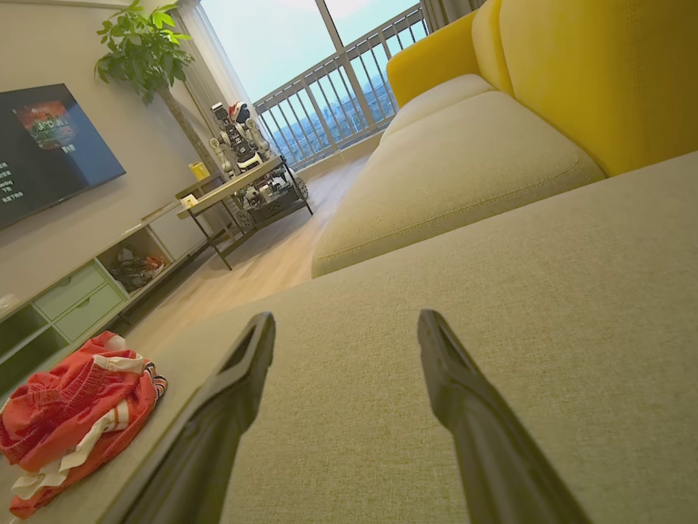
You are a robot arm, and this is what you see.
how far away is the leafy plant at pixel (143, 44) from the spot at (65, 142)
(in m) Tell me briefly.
I get 1.19m.
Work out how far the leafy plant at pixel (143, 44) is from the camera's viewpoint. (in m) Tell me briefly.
3.12m.
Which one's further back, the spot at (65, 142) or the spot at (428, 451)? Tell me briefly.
The spot at (65, 142) lies farther out.
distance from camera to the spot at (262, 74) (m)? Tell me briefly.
It's 4.15m away.
